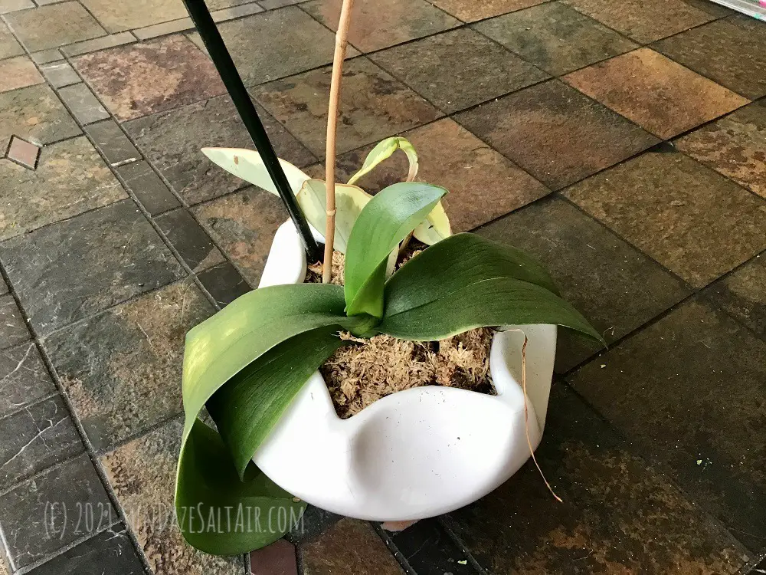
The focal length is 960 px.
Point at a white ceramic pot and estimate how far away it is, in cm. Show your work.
Location: (407, 430)
Edge pixels: (270, 435), (543, 425)
Size in the image = √((543 − 270)² + (435 − 425)²) = 273 px
True size ≈ 18.2 cm
Distance from the camera = focal length × true size ÷ size in the image = 960 × 18.2 ÷ 273 = 64.0 cm
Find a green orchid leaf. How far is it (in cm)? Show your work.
Location: (472, 292)
Edge pixels: (386, 290), (597, 332)
Size in the image = √((597 − 386)² + (332 − 290)²) = 215 px
True size ≈ 14.4 cm
Distance from the camera = focal length × true size ÷ size in the image = 960 × 14.4 ÷ 215 = 64.3 cm
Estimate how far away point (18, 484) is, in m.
0.876
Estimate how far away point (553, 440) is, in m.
0.897
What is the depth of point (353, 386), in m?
0.662
